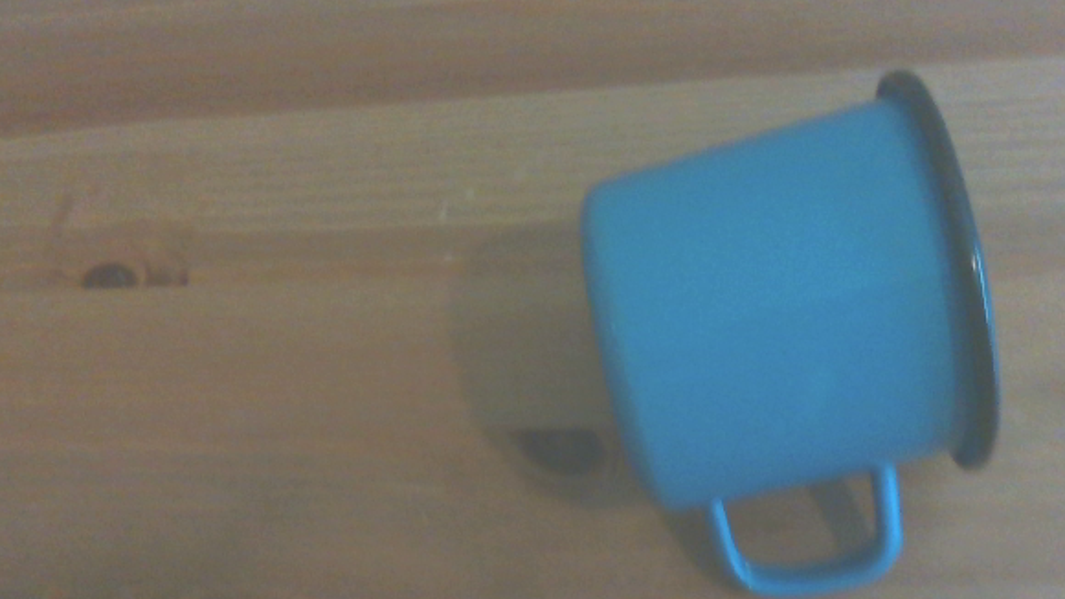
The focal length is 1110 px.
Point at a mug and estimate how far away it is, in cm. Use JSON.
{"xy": [786, 313], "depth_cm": 23.4}
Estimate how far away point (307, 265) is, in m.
0.35
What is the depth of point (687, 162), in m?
0.26
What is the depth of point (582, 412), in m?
0.32
